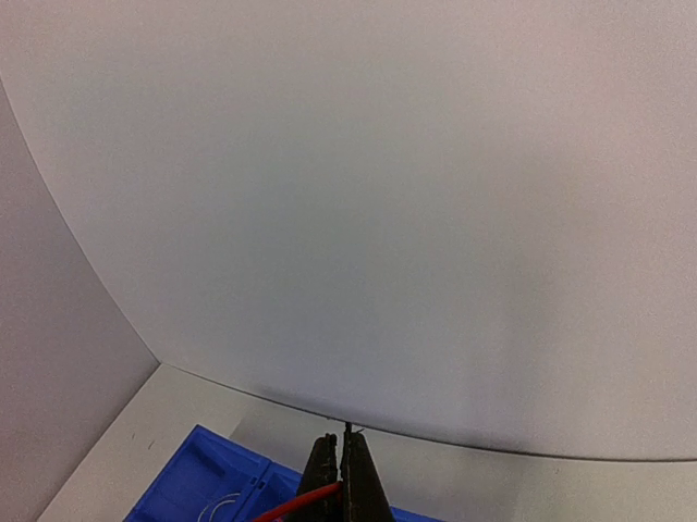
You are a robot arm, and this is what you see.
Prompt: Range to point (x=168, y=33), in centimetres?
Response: 28.6 cm

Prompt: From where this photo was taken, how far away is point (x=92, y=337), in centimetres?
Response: 67.6 cm

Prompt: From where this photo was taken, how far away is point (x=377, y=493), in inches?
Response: 2.6 in

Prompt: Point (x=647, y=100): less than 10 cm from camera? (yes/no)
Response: no

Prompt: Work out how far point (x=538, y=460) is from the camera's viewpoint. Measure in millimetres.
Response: 432 mm

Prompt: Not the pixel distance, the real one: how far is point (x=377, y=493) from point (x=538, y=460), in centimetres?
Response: 51.6 cm

